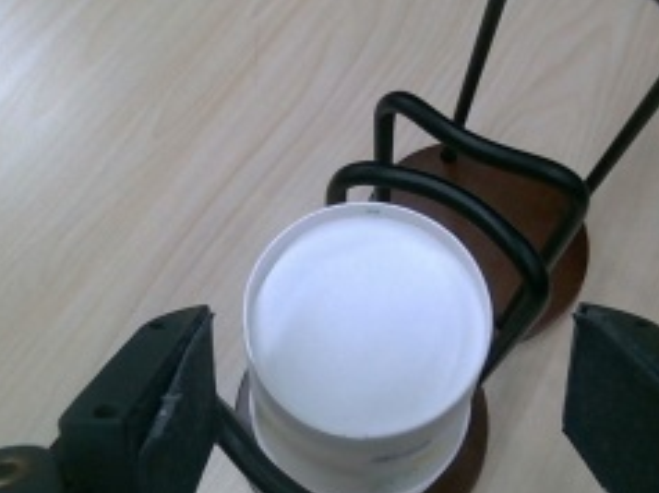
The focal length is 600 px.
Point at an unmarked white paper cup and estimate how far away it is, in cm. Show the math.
Pixel: (369, 325)
Edge pixels: (245, 322), (475, 385)
Size in the image = sqrt((475 - 245)^2 + (385 - 322)^2) = 238 px
Real size: about 5.5 cm
Distance from the camera = focal length * real size / size in the image = 600 * 5.5 / 238 = 13.9 cm
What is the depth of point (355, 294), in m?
0.143
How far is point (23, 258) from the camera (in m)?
0.297
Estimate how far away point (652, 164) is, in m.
0.310
